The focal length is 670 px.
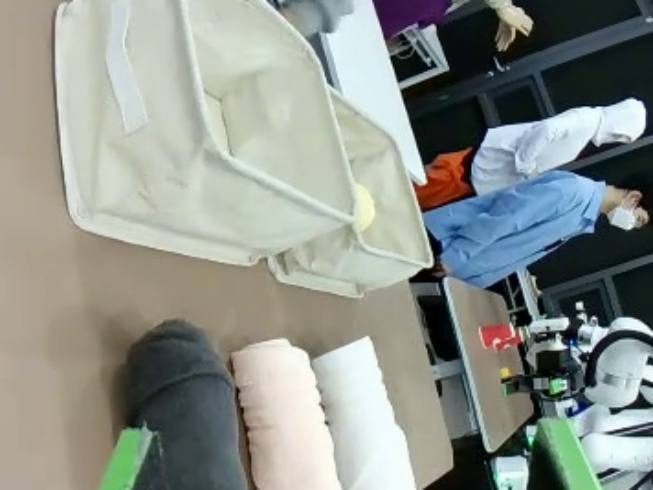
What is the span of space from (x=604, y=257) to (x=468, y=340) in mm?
2161

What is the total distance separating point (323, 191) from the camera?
2.326 feet

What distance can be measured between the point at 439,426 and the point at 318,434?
2.060 feet

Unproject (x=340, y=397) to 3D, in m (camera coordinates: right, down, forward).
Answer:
(0.015, 0.170, 0.728)

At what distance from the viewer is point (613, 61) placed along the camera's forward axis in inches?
149.04

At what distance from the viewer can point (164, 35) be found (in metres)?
0.470

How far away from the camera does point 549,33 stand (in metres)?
3.926

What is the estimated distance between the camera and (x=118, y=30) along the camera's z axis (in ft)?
1.606

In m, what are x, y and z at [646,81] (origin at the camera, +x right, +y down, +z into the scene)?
(1.969, -1.015, 3.699)

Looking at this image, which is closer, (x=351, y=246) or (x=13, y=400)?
(x=13, y=400)

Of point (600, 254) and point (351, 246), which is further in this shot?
point (600, 254)

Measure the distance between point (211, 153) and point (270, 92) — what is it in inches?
12.45

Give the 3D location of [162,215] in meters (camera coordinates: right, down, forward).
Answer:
(-0.129, -0.023, 0.513)

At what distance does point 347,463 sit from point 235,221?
1.038 feet

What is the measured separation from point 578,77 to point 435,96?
933 millimetres

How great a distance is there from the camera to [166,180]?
47.0 cm

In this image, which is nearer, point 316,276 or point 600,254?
point 316,276

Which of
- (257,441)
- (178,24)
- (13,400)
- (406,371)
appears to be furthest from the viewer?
(406,371)

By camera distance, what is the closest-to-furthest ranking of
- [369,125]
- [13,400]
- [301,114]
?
[13,400]
[301,114]
[369,125]

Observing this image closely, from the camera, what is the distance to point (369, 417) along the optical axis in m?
0.716

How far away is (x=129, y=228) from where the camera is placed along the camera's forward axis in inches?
20.60

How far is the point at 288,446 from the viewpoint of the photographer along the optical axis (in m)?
0.571

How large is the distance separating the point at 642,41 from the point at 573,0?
20.38 inches
